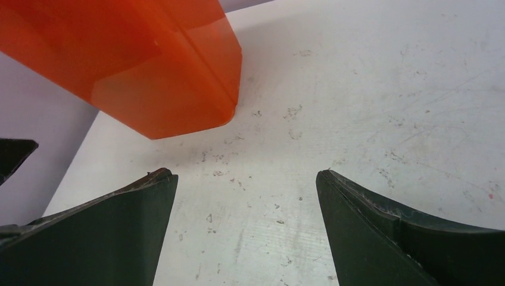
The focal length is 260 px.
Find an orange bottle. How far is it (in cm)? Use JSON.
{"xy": [142, 55], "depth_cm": 35.5}
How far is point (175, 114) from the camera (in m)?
0.484
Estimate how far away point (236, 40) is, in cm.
57.5
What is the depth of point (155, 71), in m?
0.384
